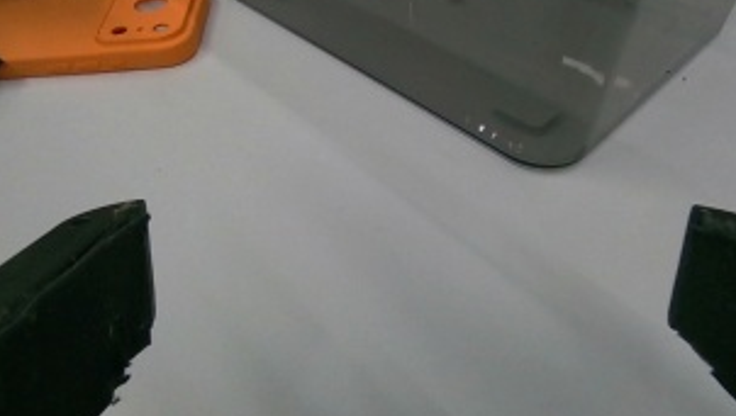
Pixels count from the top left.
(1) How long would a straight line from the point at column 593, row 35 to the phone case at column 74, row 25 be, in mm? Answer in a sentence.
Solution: The 3D distance between the point at column 593, row 35 and the phone case at column 74, row 25 comes to 243 mm.
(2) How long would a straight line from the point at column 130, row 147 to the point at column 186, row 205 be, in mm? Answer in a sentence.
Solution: The 3D distance between the point at column 130, row 147 and the point at column 186, row 205 comes to 46 mm.
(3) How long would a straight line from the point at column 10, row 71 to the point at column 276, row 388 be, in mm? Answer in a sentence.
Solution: The 3D distance between the point at column 10, row 71 and the point at column 276, row 388 comes to 212 mm.
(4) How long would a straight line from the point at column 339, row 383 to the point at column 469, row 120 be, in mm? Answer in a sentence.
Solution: The 3D distance between the point at column 339, row 383 and the point at column 469, row 120 comes to 111 mm.
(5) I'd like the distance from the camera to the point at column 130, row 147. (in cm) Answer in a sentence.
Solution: Relative to the camera, the point at column 130, row 147 sits at a depth of 21.8 cm.
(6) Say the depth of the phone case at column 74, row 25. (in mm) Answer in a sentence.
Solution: The phone case at column 74, row 25 has a depth from the camera of 259 mm.
